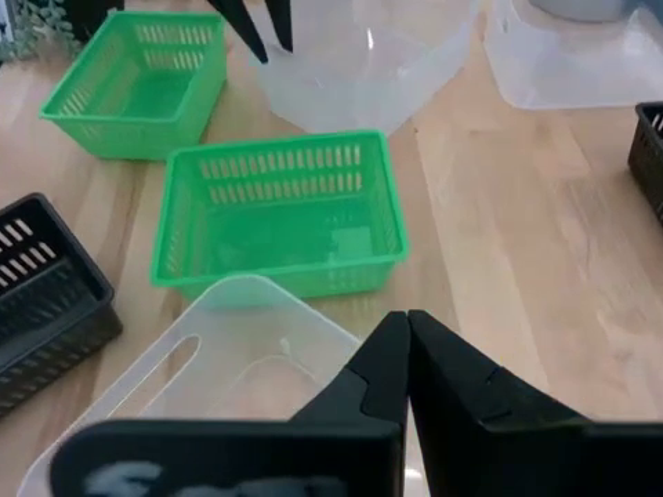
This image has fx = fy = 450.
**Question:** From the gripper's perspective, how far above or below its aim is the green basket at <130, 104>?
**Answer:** up 39 mm

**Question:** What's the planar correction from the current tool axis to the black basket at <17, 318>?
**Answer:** left 244 mm and down 92 mm

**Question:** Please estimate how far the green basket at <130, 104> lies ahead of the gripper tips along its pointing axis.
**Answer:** 351 mm

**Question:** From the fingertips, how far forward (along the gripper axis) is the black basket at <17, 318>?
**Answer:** 170 mm

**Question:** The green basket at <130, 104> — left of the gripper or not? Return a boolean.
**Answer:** true

